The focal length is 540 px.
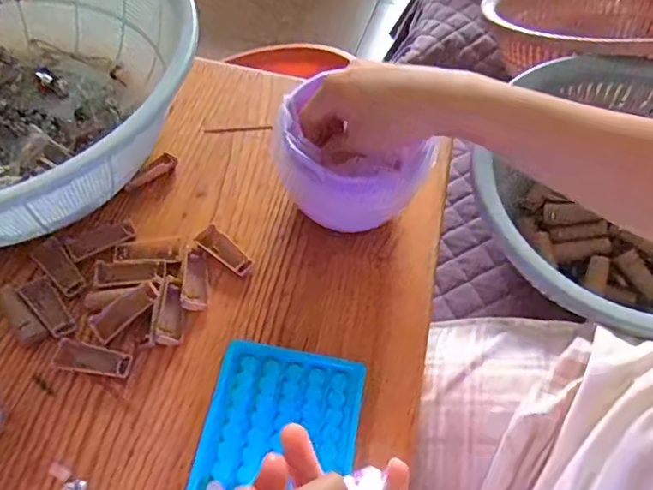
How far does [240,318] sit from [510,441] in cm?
20.7

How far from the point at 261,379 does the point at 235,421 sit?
0.032 m

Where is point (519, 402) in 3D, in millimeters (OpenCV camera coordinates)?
(136, 111, 381)

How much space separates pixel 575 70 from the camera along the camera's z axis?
53.2 centimetres

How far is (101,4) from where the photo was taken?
490 mm

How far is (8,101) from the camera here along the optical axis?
461mm

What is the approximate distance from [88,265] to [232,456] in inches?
6.96

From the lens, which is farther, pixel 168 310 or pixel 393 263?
pixel 393 263

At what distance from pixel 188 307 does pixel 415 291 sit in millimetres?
171

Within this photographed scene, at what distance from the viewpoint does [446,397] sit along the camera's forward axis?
0.383 metres

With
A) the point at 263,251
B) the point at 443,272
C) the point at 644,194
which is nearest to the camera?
the point at 644,194

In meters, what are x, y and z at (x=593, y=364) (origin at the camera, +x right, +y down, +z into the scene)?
(0.182, 0.081, 0.369)

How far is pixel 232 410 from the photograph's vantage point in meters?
0.351

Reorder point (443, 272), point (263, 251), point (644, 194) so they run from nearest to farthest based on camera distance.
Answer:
1. point (644, 194)
2. point (263, 251)
3. point (443, 272)

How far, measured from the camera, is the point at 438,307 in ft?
1.782

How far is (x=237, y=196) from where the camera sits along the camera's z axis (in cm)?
45.3

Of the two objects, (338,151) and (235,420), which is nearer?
(235,420)

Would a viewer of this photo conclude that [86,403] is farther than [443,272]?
No

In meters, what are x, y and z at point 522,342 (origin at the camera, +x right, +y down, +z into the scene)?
(0.150, 0.074, 0.415)

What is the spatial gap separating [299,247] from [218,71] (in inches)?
8.57

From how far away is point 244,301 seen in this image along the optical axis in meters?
0.401

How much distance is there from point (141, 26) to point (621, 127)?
1.284 feet

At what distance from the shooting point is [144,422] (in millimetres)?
351
